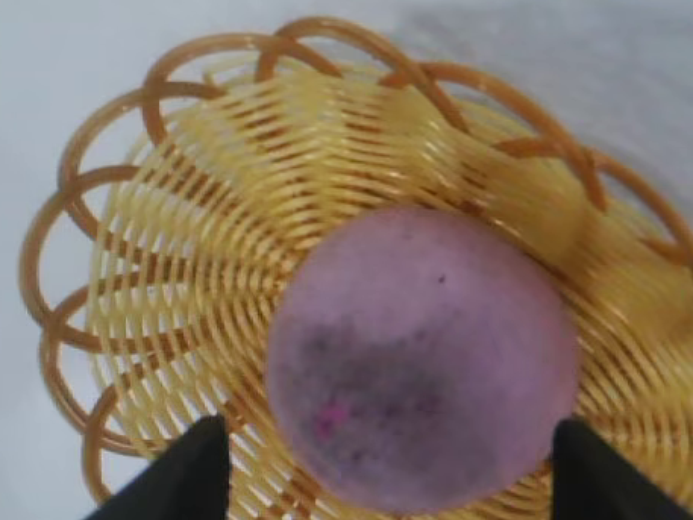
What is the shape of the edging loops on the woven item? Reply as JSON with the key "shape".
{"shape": "curved"}
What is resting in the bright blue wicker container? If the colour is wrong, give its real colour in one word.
Yellow
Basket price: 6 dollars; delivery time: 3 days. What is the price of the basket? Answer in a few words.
6 dollars
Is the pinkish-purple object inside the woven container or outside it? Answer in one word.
Inside
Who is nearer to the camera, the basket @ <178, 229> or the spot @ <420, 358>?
The spot @ <420, 358> is closer.
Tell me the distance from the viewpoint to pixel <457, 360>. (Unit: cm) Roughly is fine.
Somewhere near 14 centimetres.
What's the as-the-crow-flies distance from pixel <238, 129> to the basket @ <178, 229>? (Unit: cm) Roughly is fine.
I'd say 3 centimetres.
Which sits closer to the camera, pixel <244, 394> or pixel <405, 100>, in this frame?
Closer: pixel <405, 100>
